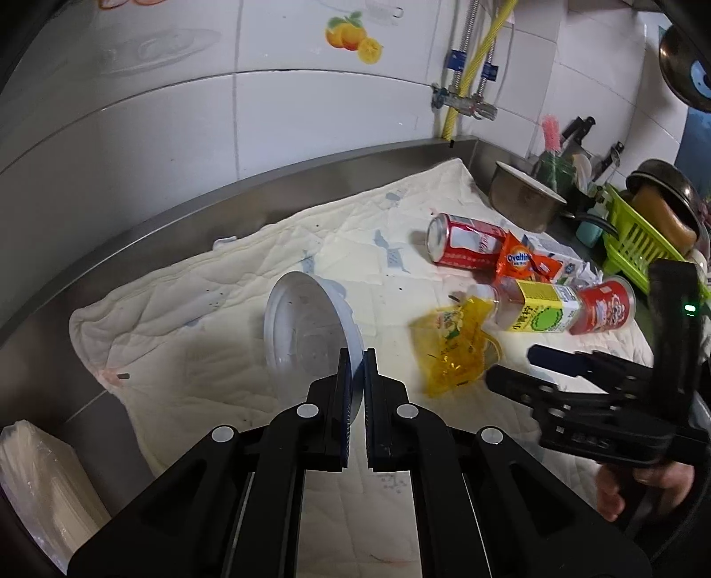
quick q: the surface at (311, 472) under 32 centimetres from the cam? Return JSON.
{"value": true}

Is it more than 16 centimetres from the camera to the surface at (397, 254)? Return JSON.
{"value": true}

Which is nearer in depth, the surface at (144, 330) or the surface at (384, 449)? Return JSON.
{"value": "surface at (384, 449)"}

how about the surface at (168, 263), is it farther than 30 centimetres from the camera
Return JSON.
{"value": false}

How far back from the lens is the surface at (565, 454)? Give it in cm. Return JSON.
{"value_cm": 17.7}

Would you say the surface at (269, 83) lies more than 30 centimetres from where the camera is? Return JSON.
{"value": false}

